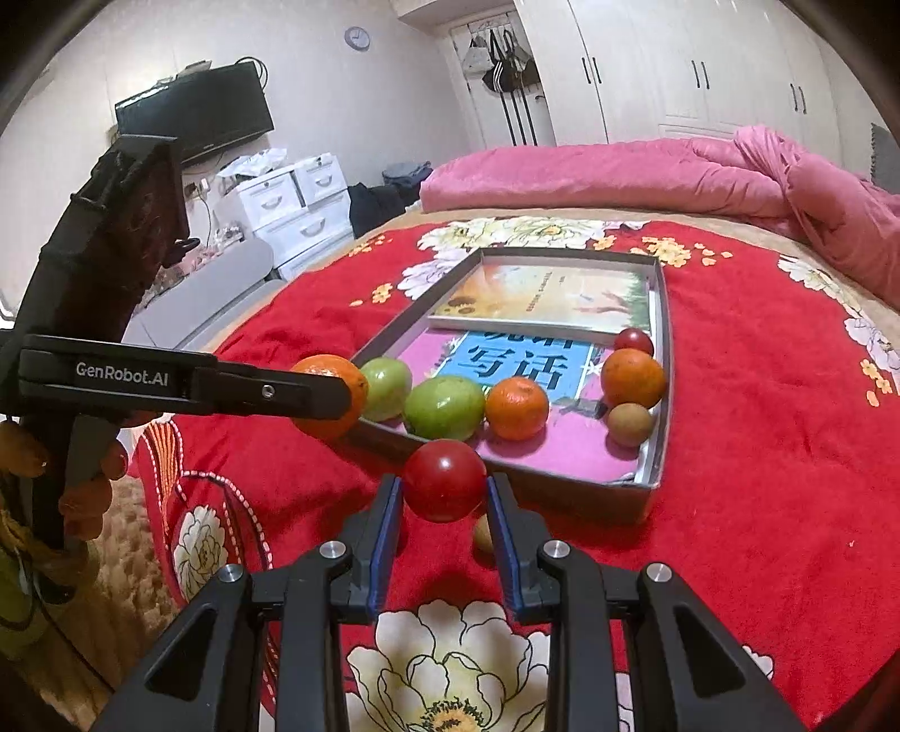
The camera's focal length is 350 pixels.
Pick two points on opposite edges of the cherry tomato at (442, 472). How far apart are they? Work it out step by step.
Actual size ≈ 2.9 cm
Endpoints: (437, 440), (451, 522)
Size in pixels = √((451 − 437)² + (522 − 440)²) = 83 px
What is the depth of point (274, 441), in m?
0.258
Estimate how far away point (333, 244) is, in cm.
146.8
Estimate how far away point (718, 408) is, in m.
0.176
